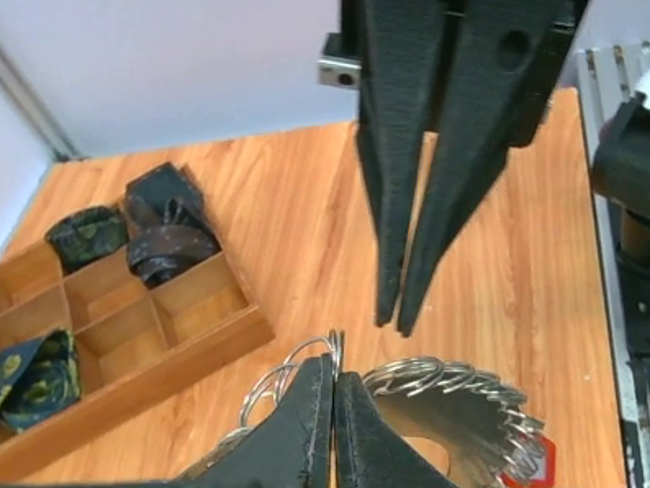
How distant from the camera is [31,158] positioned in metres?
0.934

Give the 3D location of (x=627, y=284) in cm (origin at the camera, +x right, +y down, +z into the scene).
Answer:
(24.9, 3.3, 51.7)

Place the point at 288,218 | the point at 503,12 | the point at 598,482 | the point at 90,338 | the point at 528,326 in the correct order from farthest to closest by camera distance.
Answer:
the point at 288,218 → the point at 90,338 → the point at 528,326 → the point at 598,482 → the point at 503,12

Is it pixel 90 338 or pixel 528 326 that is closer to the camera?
pixel 528 326

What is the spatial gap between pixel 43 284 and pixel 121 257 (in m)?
0.120

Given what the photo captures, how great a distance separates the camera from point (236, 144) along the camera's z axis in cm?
83.1

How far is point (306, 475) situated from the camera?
0.265ft

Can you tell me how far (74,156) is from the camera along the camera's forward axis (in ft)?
3.218

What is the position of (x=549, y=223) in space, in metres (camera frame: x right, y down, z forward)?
(0.209, -0.019, 0.596)

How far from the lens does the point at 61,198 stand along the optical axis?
2.871 feet

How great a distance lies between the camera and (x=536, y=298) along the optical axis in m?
0.544

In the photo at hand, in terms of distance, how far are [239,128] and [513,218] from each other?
433mm

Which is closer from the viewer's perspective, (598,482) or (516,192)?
(598,482)

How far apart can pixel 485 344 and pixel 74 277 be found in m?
0.422

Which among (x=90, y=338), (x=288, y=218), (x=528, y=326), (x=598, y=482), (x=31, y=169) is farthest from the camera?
(x=31, y=169)

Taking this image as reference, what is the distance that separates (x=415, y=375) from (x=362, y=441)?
0.078 m

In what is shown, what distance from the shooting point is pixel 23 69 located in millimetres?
888

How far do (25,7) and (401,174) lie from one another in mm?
803

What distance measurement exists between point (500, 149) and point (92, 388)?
50.8cm

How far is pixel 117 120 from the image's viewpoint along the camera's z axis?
3.042 ft

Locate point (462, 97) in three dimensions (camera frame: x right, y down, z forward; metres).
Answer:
(0.034, -0.036, 0.162)

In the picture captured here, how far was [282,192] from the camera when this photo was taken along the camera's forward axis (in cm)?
74.2

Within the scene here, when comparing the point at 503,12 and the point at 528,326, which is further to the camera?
the point at 528,326
